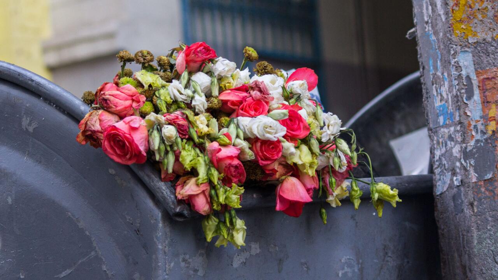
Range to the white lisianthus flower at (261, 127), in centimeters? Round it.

105 cm

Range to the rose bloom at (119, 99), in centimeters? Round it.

104 cm

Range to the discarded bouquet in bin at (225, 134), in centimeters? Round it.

105 cm

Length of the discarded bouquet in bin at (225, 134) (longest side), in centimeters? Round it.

43 cm

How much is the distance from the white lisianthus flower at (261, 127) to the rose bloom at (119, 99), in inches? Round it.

7 in

